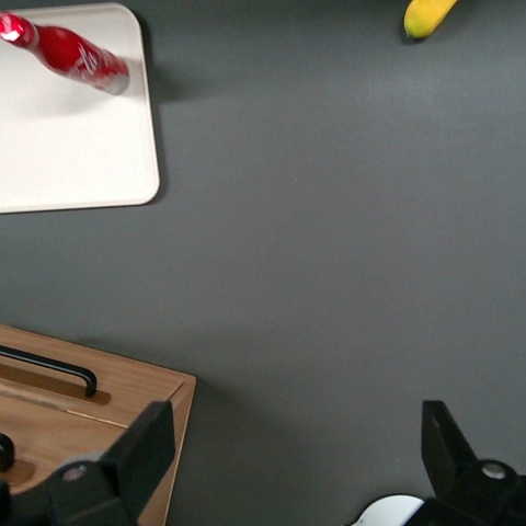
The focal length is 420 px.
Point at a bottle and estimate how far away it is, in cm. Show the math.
Location: (65, 52)
Edges: (52, 70), (73, 32)
Span in the image = √((73 − 52)² + (70 − 32)²) = 43 px
Actual span ≈ 4.9 cm
Depth = focal length × actual span / span in the image = 420 × 4.9 / 43 = 47.9 cm
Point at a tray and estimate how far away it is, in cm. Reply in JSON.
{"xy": [53, 143], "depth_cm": 60.3}
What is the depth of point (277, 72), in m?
0.57
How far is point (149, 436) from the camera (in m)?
0.12
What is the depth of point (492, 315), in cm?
62.8
